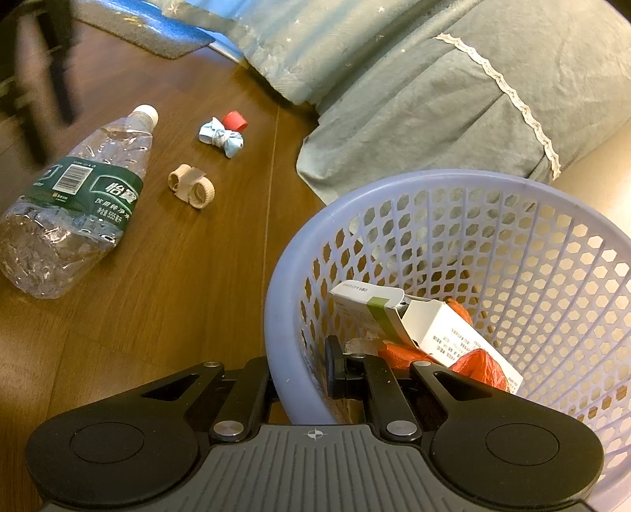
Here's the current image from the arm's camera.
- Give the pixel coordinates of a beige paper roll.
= (191,187)
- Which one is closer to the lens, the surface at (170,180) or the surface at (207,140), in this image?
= surface at (170,180)
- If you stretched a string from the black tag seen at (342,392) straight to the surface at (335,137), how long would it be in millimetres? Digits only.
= Can't see any black tag
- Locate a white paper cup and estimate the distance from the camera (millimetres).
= Not visible
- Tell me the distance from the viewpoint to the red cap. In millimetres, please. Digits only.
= 360
